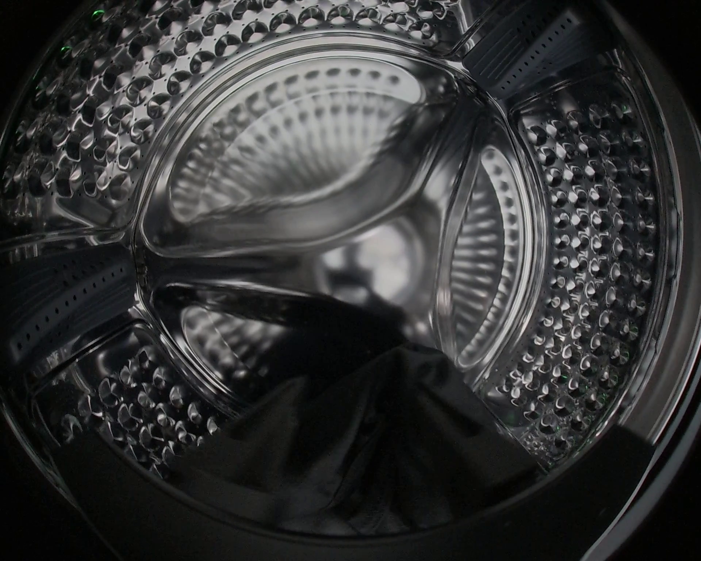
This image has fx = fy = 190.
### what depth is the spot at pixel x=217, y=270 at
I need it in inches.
5.8 inches

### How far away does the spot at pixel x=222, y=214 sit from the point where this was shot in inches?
5.6 inches

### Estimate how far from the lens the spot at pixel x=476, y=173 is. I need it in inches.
6.3 inches

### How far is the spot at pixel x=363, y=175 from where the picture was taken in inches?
5.4 inches

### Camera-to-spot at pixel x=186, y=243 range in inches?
5.6 inches

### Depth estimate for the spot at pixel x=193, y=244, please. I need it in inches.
5.6 inches

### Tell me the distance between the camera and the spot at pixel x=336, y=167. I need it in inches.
5.5 inches

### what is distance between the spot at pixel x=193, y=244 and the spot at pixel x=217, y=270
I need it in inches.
1.5 inches

